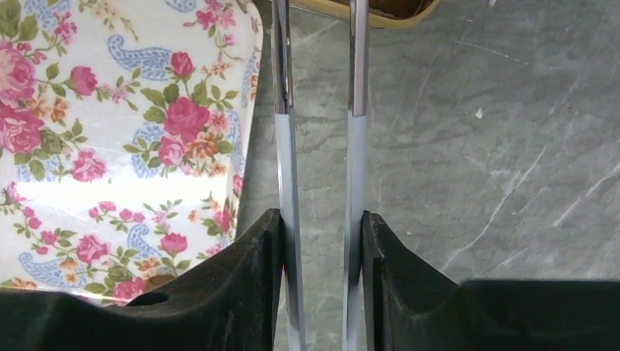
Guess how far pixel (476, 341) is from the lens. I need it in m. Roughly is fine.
Around 0.04 meters.
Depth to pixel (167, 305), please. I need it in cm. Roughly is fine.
Around 7 centimeters.
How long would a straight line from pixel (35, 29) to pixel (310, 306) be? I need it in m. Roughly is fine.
It comes to 0.23 meters.
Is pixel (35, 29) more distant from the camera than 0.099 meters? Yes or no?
Yes.
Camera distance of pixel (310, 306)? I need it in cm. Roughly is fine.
I'd estimate 30 centimeters.
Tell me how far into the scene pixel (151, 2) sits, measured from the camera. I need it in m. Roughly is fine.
0.23 meters or so.
